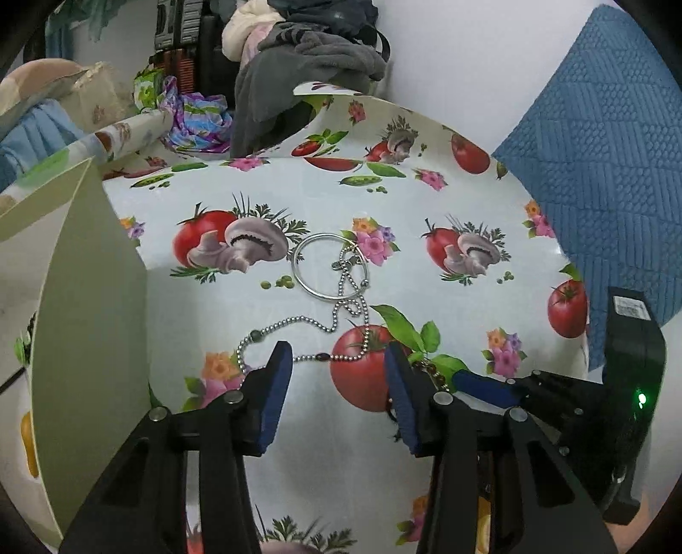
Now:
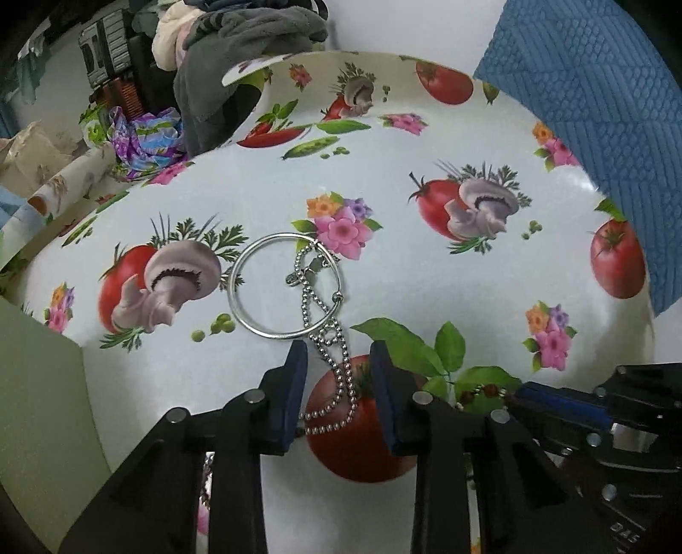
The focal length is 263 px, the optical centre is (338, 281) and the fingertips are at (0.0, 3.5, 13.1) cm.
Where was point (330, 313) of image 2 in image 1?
[358, 291]
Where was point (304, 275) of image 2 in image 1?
[345, 264]
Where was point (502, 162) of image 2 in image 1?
[496, 225]
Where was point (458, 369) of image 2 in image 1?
[433, 352]
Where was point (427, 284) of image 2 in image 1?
[423, 295]
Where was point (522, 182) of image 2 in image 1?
[507, 243]
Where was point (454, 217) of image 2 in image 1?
[449, 256]
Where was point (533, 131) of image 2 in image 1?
[526, 207]
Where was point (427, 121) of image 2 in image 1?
[447, 181]
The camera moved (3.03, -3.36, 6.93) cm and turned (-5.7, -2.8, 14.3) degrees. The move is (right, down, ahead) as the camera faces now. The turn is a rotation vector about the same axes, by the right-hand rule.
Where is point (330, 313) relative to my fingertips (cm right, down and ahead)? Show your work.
Match in image 1: (358, 291)
Lens distortion: small
Corrected for the turn = (358, 291) rotated by (5.7, 2.8, -14.3) degrees = (370, 258)
Disparity in y = 258 - 313 = -55 px
Pixels from centre = 258 - 281 = -23 px
Depth = (focal length * move down - pixels from centre * move ahead) / disparity = (263 * (-3.36) - (-23) * 6.93) / (-55) = (-883.68 - (-159.39)) / (-55) = -724.29 / (-55) = 13.2 cm
Right of the camera = (x - centre x) * depth / focal length = (330 - 338) * 13.2 / 263 = -0.4 cm
Down from the camera = (y - centre y) * depth / focal length = (313 - 281) * 13.2 / 263 = 1.6 cm
Offset = (right, down, depth) - fingertips = (-0.4, 1.6, 13.2) - (0.0, 3.5, 13.1) = (-0.4, -1.9, 0.1) cm
Would the fingertips close on that exact spot? maybe
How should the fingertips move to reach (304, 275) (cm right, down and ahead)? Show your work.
Match in image 1: (345, 264)
Lens distortion: small
Corrected for the turn = (345, 264) rotated by (5.7, 2.8, -14.3) degrees = (350, 235)
Disparity in x = 350 - 304 = 46 px
Pixels from centre = 350 - 338 = 12 px
Depth = (focal length * move right - pixels from centre * move ahead) / disparity = (263 * 3.03 - 12 * 6.93) / 46 = (796.89 - 83.16) / 46 = 713.73 / 46 = 15.5 cm
Right of the camera = (x - centre x) * depth / focal length = (304 - 338) * 15.5 / 263 = -2.0 cm
Down from the camera = (y - centre y) * depth / focal length = (275 - 281) * 15.5 / 263 = -0.4 cm
Offset = (right, down, depth) - fingertips = (-2.0, -0.4, 15.5) - (0.0, 3.5, 13.1) = (-2.0, -3.9, 2.4) cm
Would the fingertips close on that exact spot? no
